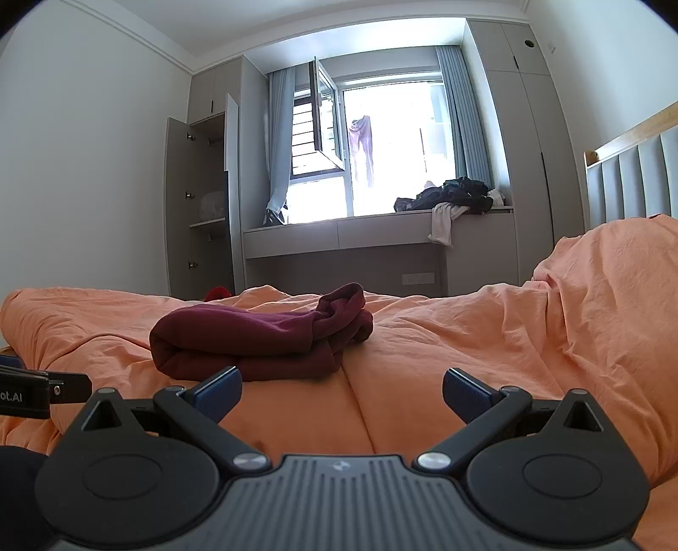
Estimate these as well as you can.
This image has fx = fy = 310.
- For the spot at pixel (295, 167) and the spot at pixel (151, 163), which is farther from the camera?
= spot at pixel (295, 167)
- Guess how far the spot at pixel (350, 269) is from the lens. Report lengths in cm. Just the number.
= 247
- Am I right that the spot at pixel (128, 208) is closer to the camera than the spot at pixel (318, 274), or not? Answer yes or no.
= yes
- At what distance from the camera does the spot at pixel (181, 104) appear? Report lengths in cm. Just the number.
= 199
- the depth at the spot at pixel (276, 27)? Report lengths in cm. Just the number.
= 182
